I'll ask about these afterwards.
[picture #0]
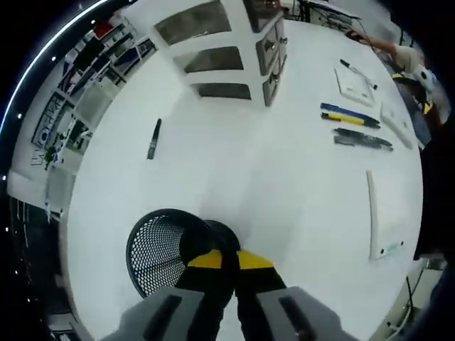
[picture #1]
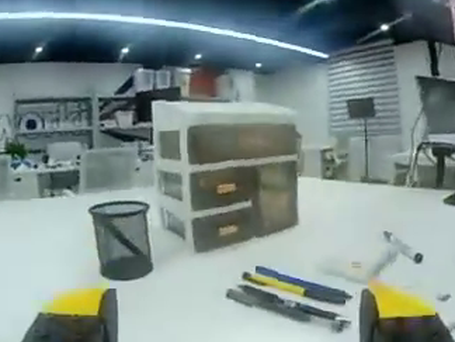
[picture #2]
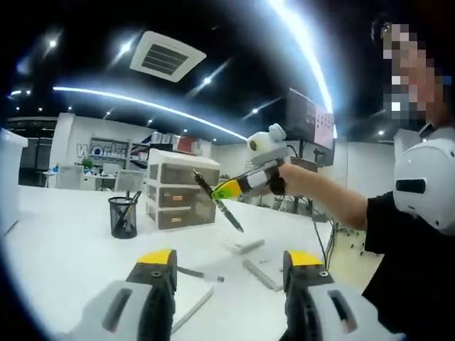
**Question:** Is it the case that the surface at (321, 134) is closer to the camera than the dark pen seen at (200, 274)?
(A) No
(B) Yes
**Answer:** (A) No

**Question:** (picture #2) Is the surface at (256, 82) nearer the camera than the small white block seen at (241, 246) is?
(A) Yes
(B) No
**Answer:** (B) No

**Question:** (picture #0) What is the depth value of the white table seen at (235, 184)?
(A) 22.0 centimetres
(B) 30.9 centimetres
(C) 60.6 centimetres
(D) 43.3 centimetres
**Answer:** (A) 22.0 centimetres

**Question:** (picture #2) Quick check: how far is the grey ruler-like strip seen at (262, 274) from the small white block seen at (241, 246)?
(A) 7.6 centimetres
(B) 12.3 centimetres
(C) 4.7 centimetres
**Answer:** (B) 12.3 centimetres

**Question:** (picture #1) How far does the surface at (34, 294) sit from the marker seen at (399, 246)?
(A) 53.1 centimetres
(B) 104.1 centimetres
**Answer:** (A) 53.1 centimetres

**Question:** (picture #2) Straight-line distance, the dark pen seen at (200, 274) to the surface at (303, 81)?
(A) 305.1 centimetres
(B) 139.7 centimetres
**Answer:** (A) 305.1 centimetres

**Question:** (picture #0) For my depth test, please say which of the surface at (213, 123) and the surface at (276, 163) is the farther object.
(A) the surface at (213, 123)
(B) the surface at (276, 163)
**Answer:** (A) the surface at (213, 123)

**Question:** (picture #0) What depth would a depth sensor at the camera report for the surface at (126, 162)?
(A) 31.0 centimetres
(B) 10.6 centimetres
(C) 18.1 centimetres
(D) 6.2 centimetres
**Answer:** (A) 31.0 centimetres

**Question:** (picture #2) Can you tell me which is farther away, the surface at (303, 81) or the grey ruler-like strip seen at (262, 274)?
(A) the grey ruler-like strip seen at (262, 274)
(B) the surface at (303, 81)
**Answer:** (B) the surface at (303, 81)

